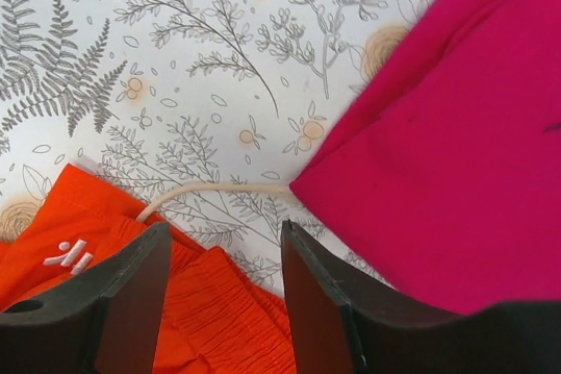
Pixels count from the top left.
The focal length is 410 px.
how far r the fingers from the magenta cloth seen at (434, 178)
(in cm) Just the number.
14.9
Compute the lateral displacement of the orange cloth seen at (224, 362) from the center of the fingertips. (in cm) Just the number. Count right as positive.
-0.1
